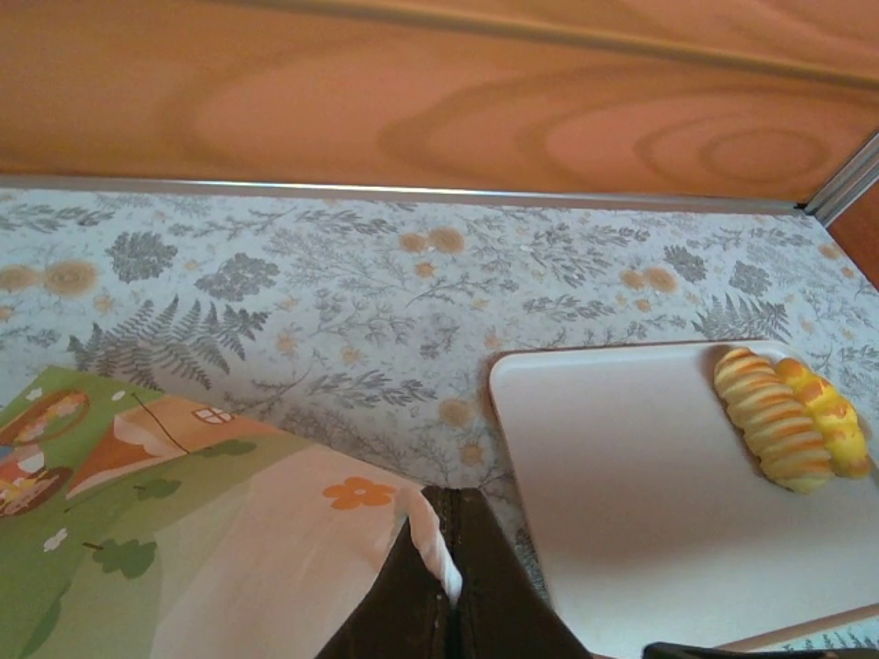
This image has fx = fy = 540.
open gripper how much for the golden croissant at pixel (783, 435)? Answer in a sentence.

The real width of the golden croissant at pixel (783, 435) is roughly 6.2 cm.

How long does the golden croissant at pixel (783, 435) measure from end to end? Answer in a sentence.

The estimated length of the golden croissant at pixel (783, 435) is 14.3 cm.

